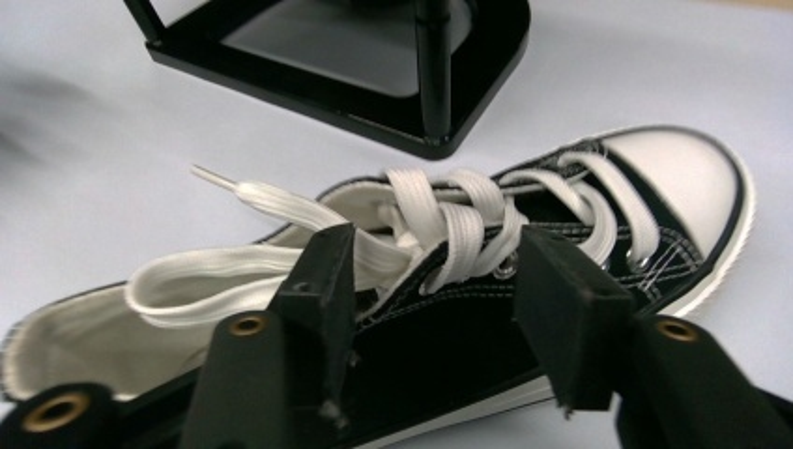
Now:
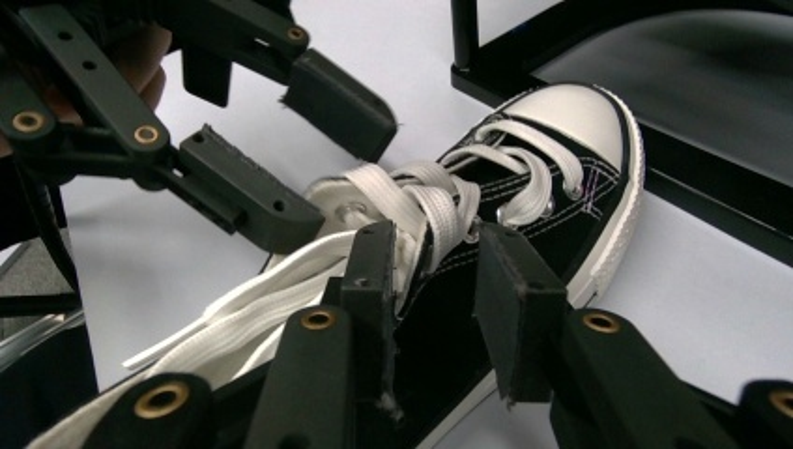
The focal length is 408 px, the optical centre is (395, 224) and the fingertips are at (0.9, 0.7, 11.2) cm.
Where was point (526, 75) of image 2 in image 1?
[216, 43]
